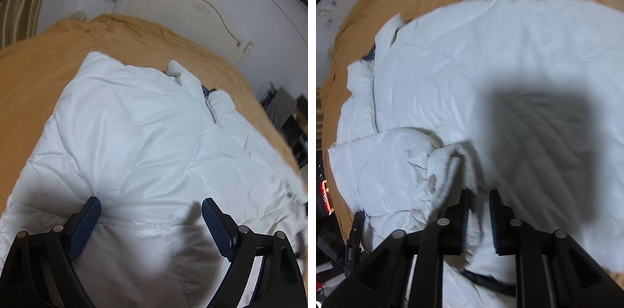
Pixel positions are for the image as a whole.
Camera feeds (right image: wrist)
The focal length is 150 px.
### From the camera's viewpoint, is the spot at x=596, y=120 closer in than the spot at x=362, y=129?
Yes

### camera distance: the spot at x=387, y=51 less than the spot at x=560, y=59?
No

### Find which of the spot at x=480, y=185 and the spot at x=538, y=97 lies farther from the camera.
The spot at x=480, y=185

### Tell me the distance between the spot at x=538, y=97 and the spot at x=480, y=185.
0.077 metres

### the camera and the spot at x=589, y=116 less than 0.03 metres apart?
No

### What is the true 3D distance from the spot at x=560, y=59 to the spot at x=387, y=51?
0.262 metres

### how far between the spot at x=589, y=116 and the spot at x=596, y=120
0.005 metres

